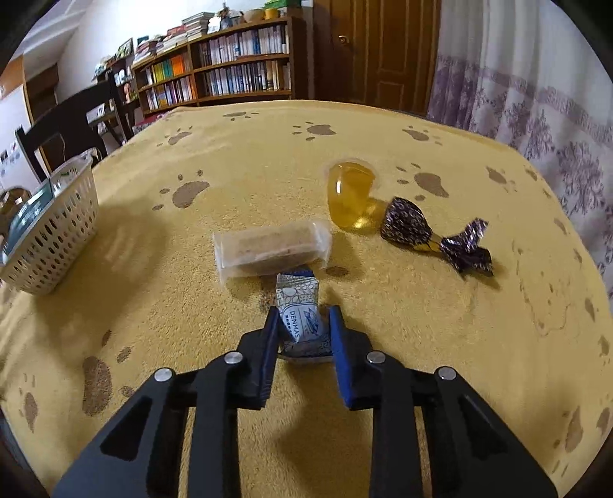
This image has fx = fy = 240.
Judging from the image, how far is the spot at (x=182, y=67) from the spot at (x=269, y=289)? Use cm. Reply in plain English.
About 215.2 cm apart.
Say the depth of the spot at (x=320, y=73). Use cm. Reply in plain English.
The spot at (x=320, y=73) sits about 126.5 cm away.
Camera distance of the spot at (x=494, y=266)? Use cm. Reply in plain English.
The camera is 14.5 cm from the spot at (x=494, y=266).
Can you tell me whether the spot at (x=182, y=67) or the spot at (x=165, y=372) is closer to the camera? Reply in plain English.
Closer: the spot at (x=165, y=372)
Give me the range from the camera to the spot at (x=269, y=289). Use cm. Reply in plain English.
The depth is 14.3 cm.
